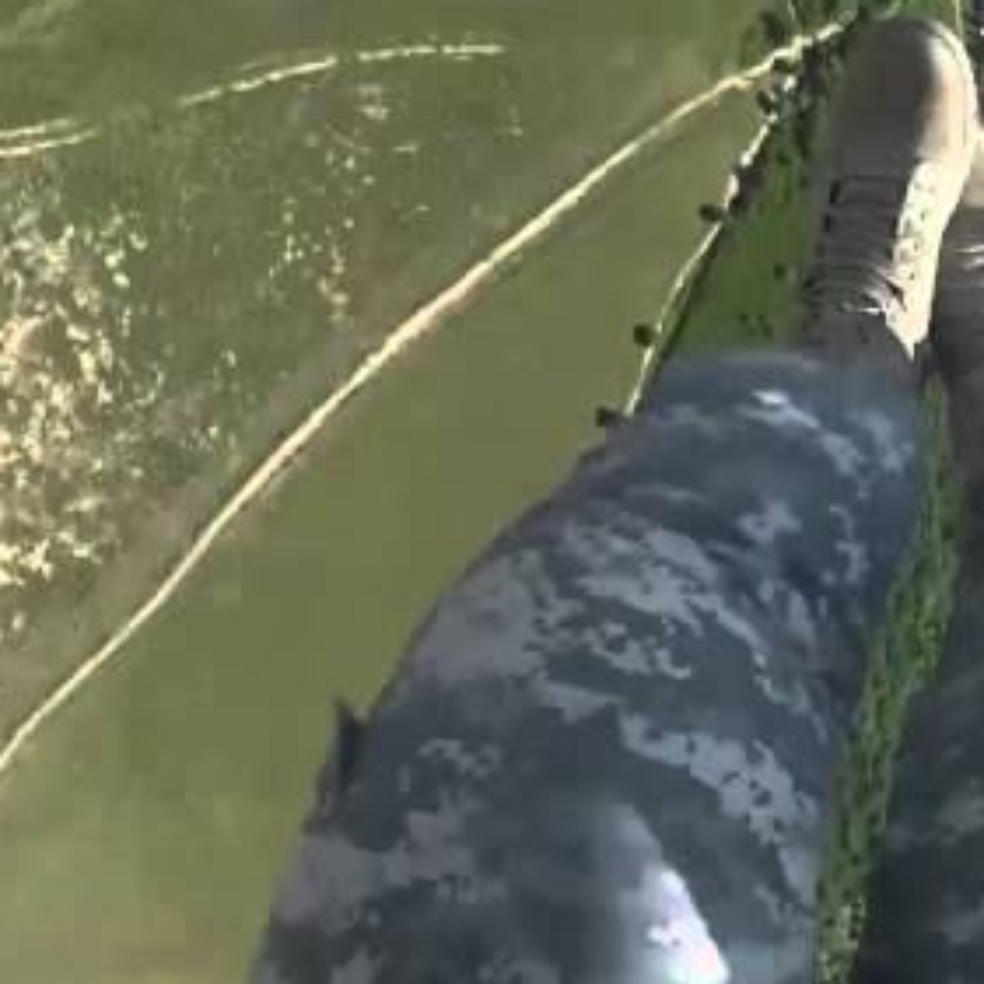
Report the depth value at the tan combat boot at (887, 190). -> 1.99 meters.
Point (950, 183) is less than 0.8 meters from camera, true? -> No.
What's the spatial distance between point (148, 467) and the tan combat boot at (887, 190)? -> 0.57 meters.
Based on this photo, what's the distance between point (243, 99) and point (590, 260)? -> 0.28 meters.
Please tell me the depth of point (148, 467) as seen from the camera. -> 2.08 meters.
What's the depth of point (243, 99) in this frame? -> 2.06 meters.
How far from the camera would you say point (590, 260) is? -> 2.08 meters.
